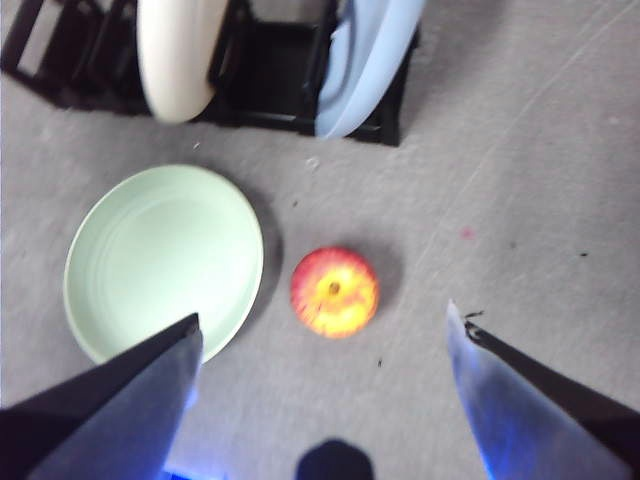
Relative to the camera, the point at x=582, y=291 sits at a depth of 36 centimeters.
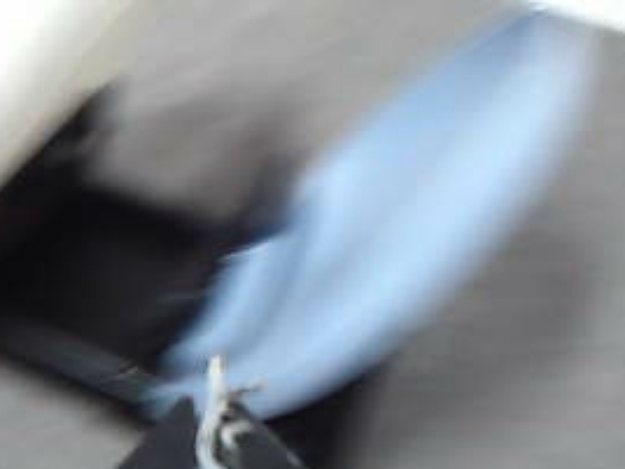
Relative to the camera, the point at x=108, y=458 sits at a depth of 41 centimeters.
